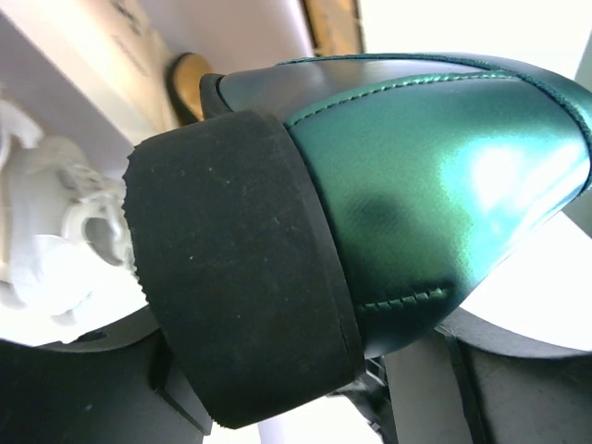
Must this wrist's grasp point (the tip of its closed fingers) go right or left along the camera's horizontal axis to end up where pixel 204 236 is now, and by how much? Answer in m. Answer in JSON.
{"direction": "left", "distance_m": 0.018}

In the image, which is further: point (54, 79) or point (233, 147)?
point (54, 79)

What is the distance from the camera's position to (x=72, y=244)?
35.1cm

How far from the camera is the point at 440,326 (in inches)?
3.18

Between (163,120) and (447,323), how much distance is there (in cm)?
30.9

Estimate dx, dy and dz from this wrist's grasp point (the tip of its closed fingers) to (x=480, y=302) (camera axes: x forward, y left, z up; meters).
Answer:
(0.752, -0.451, -0.183)

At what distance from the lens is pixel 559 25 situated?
651 mm

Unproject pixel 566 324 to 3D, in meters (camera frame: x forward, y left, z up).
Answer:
(0.827, -0.616, -0.235)

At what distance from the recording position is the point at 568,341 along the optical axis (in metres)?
0.81

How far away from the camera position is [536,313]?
0.85 m

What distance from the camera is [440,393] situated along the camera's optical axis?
7.1 centimetres

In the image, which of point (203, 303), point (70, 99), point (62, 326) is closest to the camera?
point (203, 303)

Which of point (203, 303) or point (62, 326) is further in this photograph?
point (62, 326)

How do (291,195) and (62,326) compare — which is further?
(62,326)

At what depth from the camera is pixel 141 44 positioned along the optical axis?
36.8 centimetres

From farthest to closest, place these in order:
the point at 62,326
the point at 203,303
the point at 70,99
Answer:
1. the point at 70,99
2. the point at 62,326
3. the point at 203,303

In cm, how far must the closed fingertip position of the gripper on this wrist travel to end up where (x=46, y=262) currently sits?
31.3

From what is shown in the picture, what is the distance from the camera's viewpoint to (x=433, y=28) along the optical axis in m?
0.59

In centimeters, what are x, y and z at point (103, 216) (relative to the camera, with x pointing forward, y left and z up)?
(40.6, 22.4, 0.6)

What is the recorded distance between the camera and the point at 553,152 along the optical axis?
75 millimetres

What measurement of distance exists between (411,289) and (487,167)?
0.03 meters

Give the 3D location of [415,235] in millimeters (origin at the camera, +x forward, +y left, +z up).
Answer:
(69, -22, -2)

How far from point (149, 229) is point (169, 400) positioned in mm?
39

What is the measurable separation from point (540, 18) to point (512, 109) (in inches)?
29.63

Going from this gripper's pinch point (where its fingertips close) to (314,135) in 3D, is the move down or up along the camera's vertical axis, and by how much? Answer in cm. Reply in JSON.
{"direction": "up", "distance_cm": 3.6}

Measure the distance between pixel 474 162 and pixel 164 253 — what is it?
0.201ft

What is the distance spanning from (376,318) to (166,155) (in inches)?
2.01
